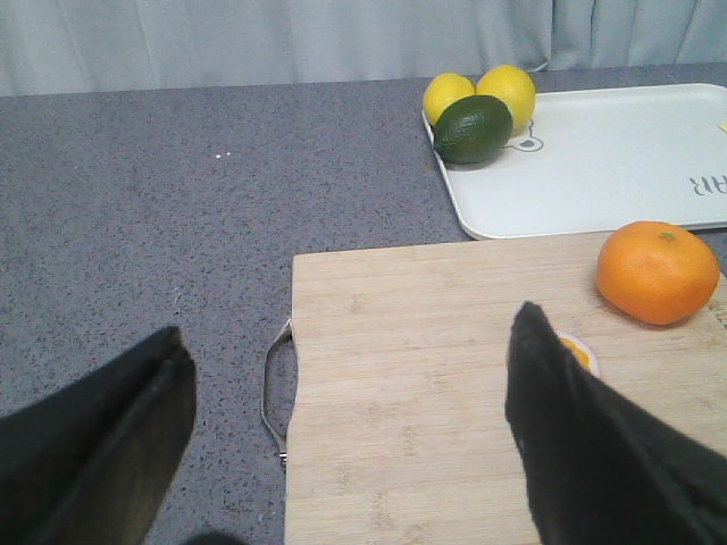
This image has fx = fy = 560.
<question>What's the camera depth reading for point x=500, y=81? Roughly is fine.</question>
<answer>590 mm.</answer>
<question>Quick one: point x=48, y=281 or point x=9, y=52, which is farther out from the camera?</question>
<answer>Point x=9, y=52.</answer>
<question>I need the actual distance from point x=357, y=228 to point x=418, y=488, not the on-screen one. Roughly is fine.</question>
<answer>249 mm.</answer>
<question>What's the length of the vector from point x=500, y=81 to point x=9, y=52? Roughly is fine.</question>
<answer>582 mm.</answer>
<question>Tell me the distance between point x=293, y=143 and point x=476, y=219. Roughly is fine.</question>
<answer>232 mm.</answer>
<question>Given point x=357, y=228 and point x=293, y=143, return the one closer to the camera.</question>
<answer>Point x=357, y=228.</answer>
